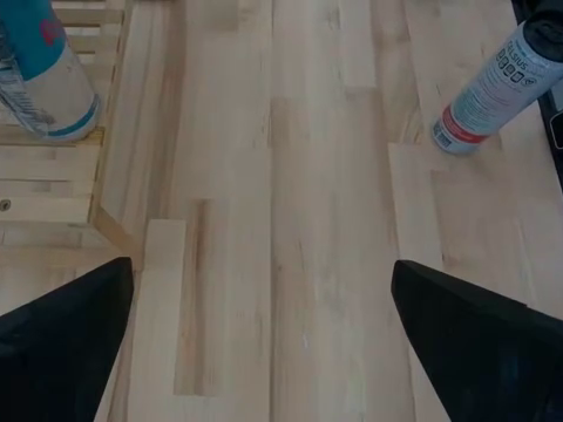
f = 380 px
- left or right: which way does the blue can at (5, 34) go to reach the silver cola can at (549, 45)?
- Right.
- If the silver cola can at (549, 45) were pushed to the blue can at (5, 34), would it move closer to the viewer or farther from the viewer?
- Closer.
